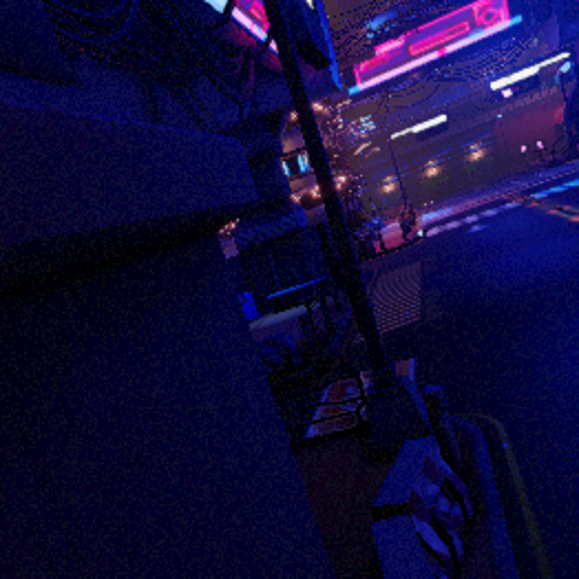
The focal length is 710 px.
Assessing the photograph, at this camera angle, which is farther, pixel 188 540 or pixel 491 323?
pixel 491 323

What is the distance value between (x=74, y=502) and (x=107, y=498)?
0.22 metres

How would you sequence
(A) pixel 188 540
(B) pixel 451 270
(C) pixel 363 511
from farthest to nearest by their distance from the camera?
1. (B) pixel 451 270
2. (C) pixel 363 511
3. (A) pixel 188 540

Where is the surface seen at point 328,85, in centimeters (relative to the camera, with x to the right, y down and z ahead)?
(119, -735, 2943)

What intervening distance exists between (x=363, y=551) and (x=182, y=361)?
425 centimetres

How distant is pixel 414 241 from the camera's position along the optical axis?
4139 centimetres

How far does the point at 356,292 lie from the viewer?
9.59 meters

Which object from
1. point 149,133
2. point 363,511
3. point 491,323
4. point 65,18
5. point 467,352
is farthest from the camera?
point 65,18

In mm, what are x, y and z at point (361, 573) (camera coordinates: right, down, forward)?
(680, 2710, 6485)

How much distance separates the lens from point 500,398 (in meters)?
10.9

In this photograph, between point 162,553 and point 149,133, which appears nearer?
point 162,553

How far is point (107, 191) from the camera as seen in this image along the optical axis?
263 centimetres

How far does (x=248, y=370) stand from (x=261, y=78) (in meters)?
25.8

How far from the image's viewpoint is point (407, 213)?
54.5 meters

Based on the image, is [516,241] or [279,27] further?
[516,241]

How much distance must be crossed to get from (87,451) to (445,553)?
429 cm

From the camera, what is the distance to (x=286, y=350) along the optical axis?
1724 centimetres

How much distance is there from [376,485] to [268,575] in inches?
195

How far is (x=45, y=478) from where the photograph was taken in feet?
6.92

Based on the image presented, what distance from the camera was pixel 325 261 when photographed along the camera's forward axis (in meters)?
30.6

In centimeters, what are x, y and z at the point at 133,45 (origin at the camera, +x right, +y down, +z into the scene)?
(-481, -701, 2247)

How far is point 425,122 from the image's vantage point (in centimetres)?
6687

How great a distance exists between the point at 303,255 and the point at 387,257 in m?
9.46
